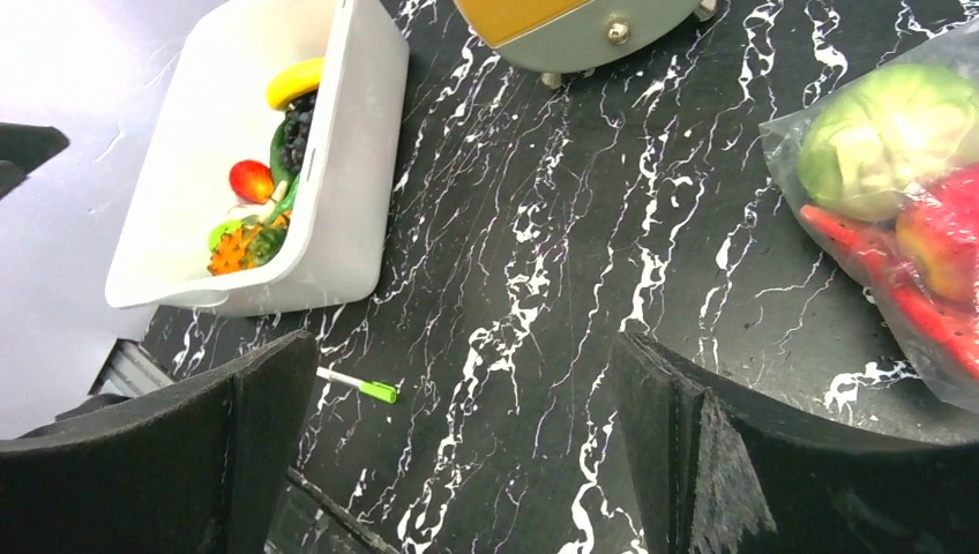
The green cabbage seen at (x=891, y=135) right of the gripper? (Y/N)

Y.

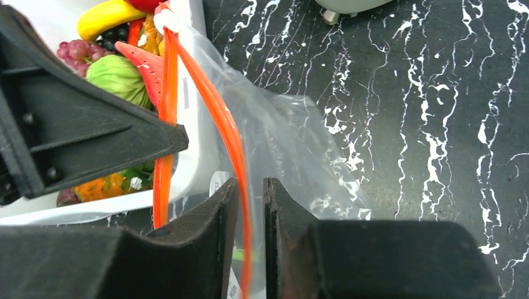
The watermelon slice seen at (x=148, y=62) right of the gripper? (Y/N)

N.

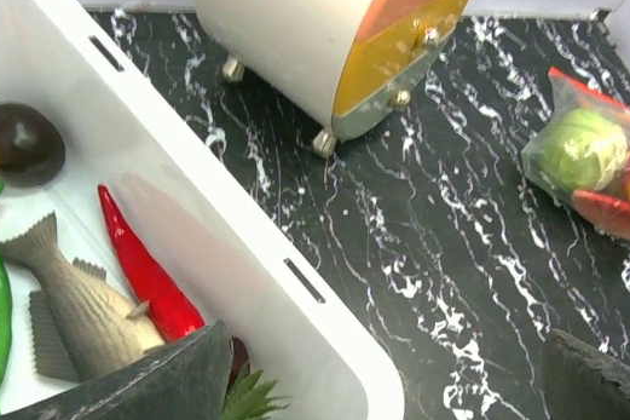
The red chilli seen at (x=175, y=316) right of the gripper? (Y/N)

N.

